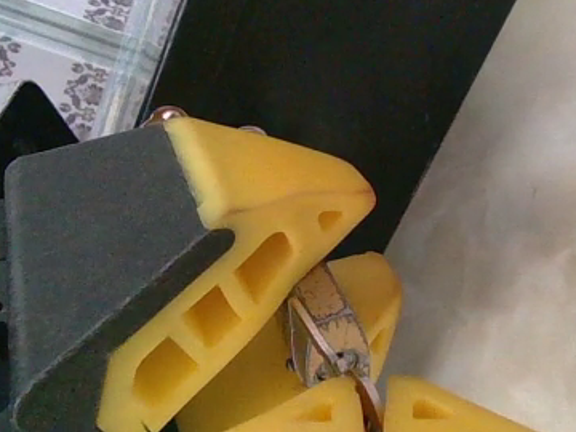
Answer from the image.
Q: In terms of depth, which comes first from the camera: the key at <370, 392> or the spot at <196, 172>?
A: The key at <370, 392> is closer.
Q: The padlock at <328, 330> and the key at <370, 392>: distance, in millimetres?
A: I get 30 mm.
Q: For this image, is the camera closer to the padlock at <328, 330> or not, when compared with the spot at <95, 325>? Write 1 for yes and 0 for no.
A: 0
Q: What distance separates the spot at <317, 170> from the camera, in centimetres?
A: Estimated at 12.0 cm.
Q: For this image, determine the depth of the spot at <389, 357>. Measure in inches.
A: Its depth is about 7.3 in.
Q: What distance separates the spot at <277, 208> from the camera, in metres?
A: Around 0.107 m.
